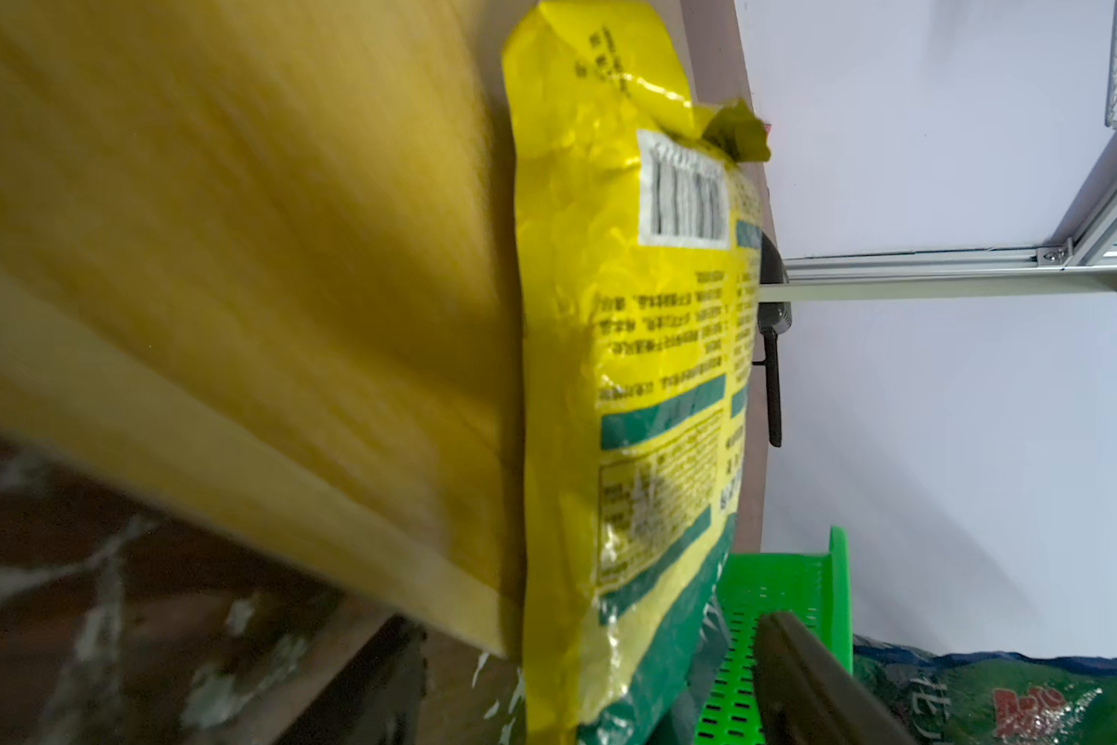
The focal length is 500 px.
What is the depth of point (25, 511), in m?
0.063
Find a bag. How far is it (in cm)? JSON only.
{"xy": [637, 210], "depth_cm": 8.4}
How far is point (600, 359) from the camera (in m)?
0.085
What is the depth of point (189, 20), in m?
0.048
